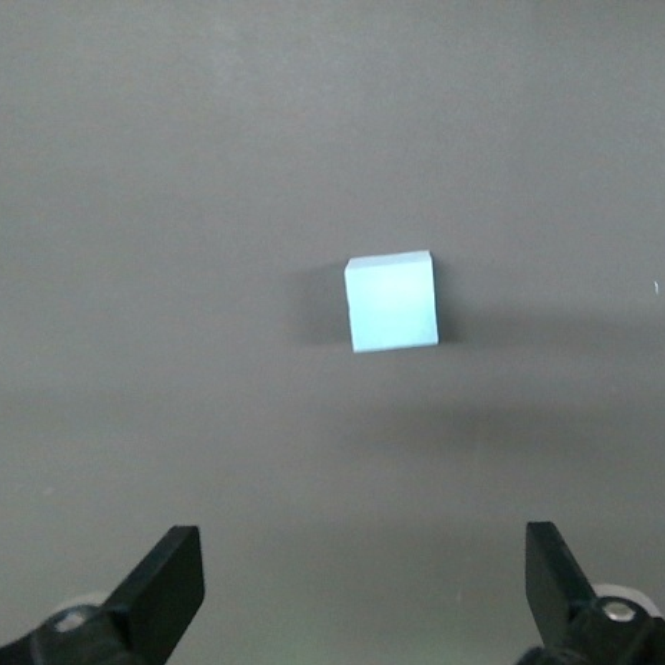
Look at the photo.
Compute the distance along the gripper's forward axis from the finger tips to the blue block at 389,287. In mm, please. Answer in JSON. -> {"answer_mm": 219}
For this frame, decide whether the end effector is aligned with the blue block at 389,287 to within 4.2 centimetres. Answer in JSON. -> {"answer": false}
